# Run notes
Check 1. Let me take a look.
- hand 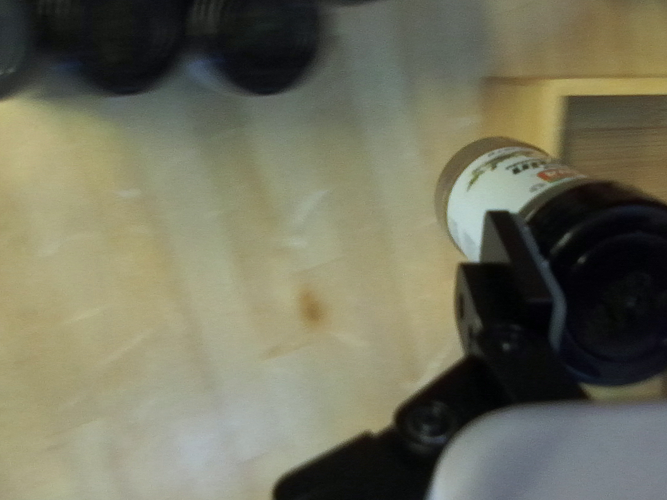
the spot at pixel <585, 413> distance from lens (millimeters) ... 93
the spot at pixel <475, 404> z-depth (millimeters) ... 115
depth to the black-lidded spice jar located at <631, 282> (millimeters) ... 146
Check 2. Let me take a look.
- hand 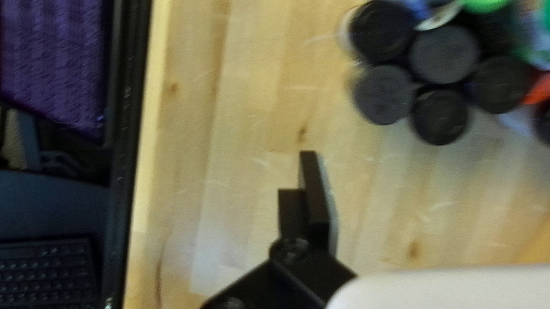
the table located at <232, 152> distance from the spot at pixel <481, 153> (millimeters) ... 249
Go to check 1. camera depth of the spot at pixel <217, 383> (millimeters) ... 363
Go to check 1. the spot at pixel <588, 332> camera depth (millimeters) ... 147
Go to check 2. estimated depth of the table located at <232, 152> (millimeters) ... 465
